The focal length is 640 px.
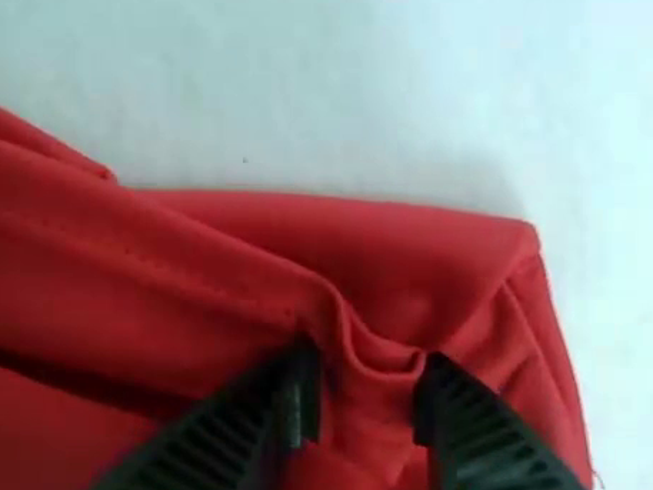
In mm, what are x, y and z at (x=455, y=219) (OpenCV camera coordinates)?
(22, -4, 112)

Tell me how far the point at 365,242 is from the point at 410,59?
0.031 m

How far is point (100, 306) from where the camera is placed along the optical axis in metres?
0.121

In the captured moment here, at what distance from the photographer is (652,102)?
107 mm

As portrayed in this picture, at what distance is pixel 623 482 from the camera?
0.131 metres

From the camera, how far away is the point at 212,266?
0.382 feet

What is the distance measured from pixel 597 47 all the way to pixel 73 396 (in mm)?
114

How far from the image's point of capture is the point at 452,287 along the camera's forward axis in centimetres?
11.3

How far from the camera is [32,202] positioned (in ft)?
0.377

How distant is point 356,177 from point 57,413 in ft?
0.242

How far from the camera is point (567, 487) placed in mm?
87

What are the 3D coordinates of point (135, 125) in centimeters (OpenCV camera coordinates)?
(-3.3, -2.1, 11.5)

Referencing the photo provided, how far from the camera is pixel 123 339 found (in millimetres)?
122

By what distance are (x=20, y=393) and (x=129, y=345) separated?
0.024 m

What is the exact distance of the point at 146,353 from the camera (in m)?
0.123

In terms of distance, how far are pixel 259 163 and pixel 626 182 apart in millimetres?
65

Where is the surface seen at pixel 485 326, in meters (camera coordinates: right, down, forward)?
(0.029, 0.015, 0.116)

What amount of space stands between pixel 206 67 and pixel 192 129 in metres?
0.011
